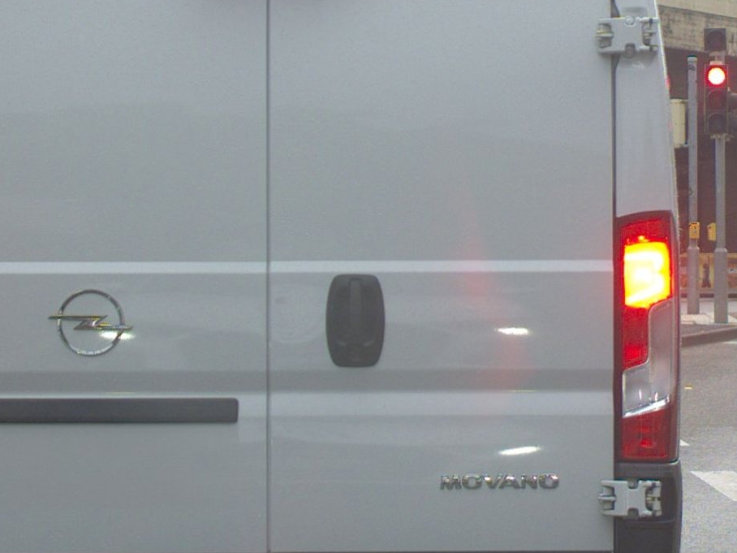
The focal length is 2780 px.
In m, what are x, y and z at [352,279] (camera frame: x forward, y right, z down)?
(6.68, -0.04, 0.01)

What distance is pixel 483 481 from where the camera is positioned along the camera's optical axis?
6.73 m

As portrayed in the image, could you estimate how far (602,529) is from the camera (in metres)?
6.71

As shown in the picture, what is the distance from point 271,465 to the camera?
670 cm

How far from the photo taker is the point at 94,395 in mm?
6694

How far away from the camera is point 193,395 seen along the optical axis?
21.9ft

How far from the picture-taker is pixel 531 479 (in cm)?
668

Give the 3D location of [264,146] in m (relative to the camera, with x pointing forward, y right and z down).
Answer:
(6.72, -0.25, -0.31)

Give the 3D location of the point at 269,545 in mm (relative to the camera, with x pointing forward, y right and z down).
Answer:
(6668, -235, 638)

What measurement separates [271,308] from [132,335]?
34 centimetres

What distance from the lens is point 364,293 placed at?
22.0 ft

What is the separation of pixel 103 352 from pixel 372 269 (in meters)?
0.68

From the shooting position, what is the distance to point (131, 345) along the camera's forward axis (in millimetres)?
6644

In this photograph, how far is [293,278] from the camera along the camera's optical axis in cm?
669
